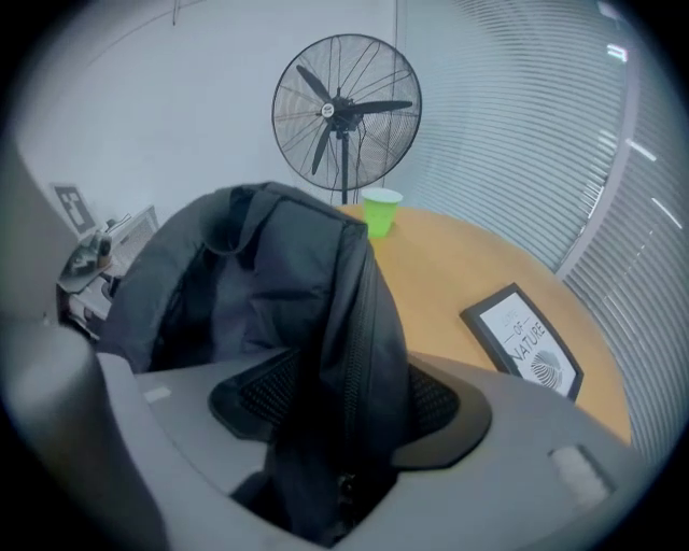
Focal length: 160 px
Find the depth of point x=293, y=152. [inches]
29.1

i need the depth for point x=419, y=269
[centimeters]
23.6

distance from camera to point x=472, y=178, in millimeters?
486

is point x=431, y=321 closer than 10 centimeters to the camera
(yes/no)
No.

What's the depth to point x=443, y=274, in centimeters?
22.7

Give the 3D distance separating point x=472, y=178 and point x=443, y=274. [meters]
0.566

